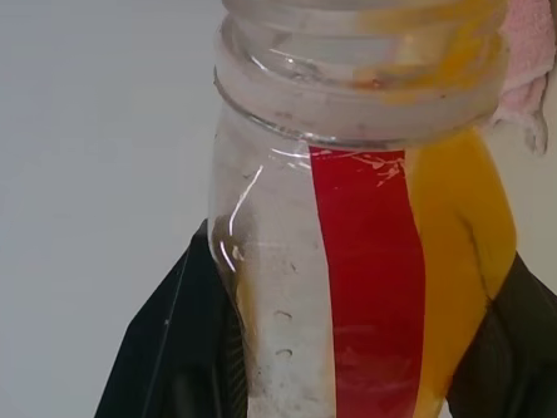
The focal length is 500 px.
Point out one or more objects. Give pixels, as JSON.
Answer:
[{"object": "bottle", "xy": [361, 250]}]

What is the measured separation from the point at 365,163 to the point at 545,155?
349 millimetres

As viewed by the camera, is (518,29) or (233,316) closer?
(233,316)

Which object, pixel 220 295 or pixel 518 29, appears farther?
pixel 518 29

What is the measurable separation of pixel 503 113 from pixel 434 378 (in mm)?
346

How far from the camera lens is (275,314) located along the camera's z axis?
0.229ft

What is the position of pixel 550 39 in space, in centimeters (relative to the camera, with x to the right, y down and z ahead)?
(18.7, -11.6, 32.7)

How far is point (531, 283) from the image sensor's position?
0.219 ft

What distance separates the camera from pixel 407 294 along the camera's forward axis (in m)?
0.064

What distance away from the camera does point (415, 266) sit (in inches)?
2.51

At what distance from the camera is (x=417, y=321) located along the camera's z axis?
0.211ft

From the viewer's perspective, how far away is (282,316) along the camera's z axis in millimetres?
70

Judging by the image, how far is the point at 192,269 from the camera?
0.242 ft

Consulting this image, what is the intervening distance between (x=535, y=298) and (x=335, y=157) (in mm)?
32

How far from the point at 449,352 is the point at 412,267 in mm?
13

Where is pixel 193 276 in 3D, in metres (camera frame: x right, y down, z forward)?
(-0.012, 0.010, 0.073)

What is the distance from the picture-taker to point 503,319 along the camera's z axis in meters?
0.062

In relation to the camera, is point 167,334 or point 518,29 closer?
point 167,334
